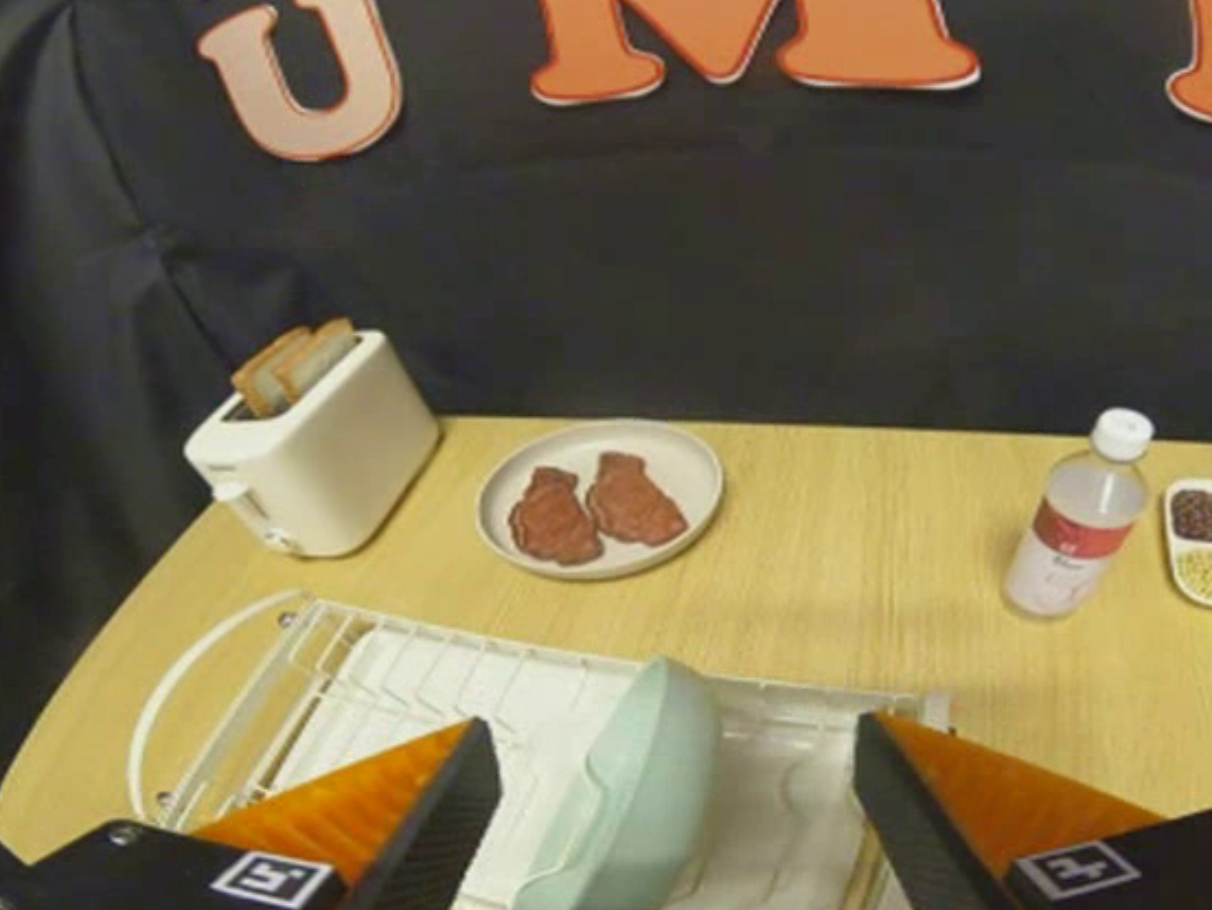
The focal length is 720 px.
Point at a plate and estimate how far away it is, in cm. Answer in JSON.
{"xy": [678, 455], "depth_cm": 62.4}
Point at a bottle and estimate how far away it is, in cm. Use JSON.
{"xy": [1096, 494], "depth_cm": 34.5}
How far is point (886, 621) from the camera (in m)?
0.464
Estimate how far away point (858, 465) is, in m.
0.597
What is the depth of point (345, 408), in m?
0.569
